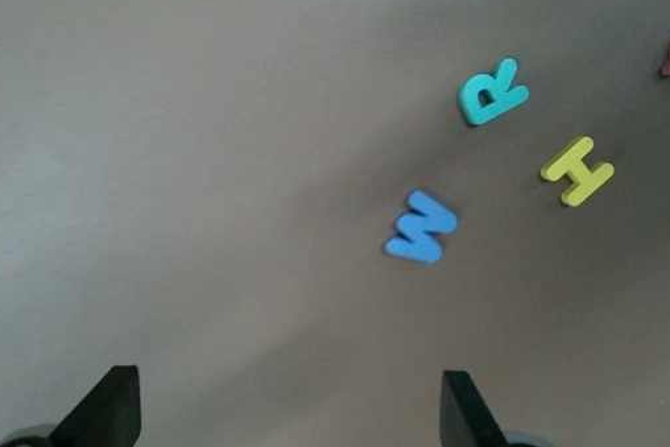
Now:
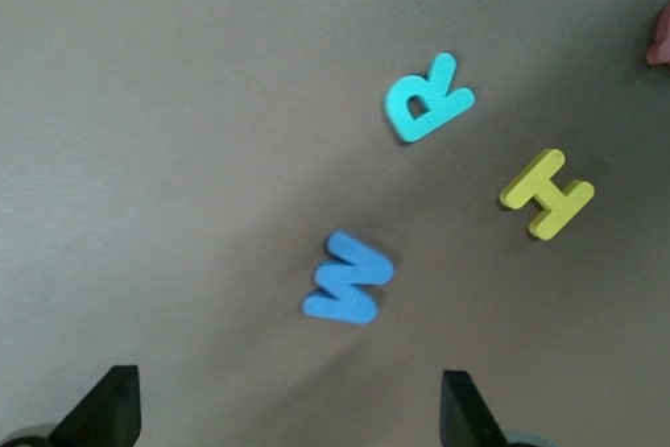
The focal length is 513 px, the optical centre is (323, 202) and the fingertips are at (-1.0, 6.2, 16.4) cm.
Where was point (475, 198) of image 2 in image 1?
[522, 171]
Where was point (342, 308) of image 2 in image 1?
[415, 249]
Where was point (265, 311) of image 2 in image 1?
[355, 249]
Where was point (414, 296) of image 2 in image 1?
[471, 243]
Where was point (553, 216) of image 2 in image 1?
[580, 189]
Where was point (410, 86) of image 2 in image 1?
[481, 82]
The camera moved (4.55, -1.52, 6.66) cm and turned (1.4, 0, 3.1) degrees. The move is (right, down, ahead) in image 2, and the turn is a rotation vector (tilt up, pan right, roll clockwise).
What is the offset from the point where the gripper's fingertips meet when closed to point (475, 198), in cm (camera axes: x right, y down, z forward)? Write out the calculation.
Same point in image 1: (522, 171)
Lens distortion: small
With the camera's turn undone = (522, 171) rotated by (-1.4, 0, -3.1) degrees = (520, 173)
Disparity in x = 520 - 475 = 45 px
Pixels from centre = 520 - 323 = 197 px
Depth = (focal length * move right - pixels from centre * move ahead) / disparity = (513 * 4.55 - 197 * 6.66) / 45 = (2334.15 - 1312.02) / 45 = 1022.13 / 45 = 22.7 cm
Right of the camera = (x - centre x) * depth / focal length = (475 - 323) * 22.7 / 513 = 6.7 cm
Down from the camera = (y - centre y) * depth / focal length = (198 - 202) * 22.7 / 513 = -0.2 cm
Offset = (right, down, depth) - fingertips = (6.7, -0.2, 22.7) - (-1.0, 6.2, 16.4) = (7.7, -6.4, 6.3) cm
Is that point where the fingertips would close? no
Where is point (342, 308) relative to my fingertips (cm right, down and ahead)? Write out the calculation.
Same point in image 1: (415, 249)
Lens distortion: small
With the camera's turn undone = (415, 249) rotated by (-1.4, 0, -3.1) degrees = (418, 257)
Disparity in x = 418 - 342 = 76 px
Pixels from centre = 418 - 323 = 95 px
Depth = (focal length * move right - pixels from centre * move ahead) / disparity = (513 * 4.55 - 95 * 6.66) / 76 = (2334.15 - 632.7) / 76 = 1701.45 / 76 = 22.4 cm
Right of the camera = (x - centre x) * depth / focal length = (342 - 323) * 22.4 / 513 = 0.8 cm
Down from the camera = (y - centre y) * depth / focal length = (308 - 202) * 22.4 / 513 = 4.6 cm
Offset = (right, down, depth) - fingertips = (0.8, 4.6, 22.4) - (-1.0, 6.2, 16.4) = (1.8, -1.6, 6.0) cm
Is that point where the fingertips would close? no
